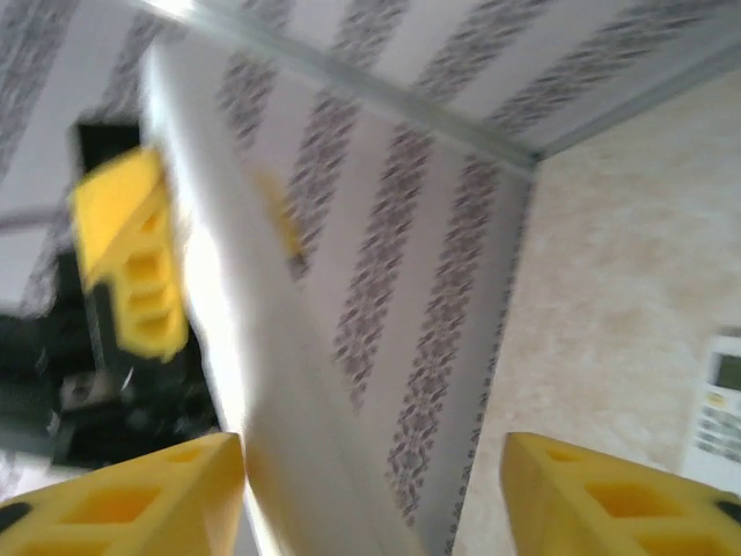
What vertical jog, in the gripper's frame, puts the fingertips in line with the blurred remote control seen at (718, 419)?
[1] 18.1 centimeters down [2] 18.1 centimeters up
1
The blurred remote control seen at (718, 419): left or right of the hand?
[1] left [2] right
2
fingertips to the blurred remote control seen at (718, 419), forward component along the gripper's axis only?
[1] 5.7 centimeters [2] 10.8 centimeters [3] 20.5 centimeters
3
